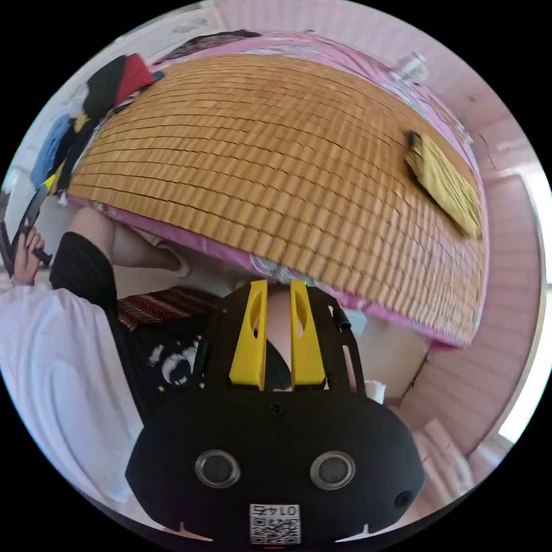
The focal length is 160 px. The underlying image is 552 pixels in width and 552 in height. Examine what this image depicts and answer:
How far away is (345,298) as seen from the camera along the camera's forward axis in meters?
0.21
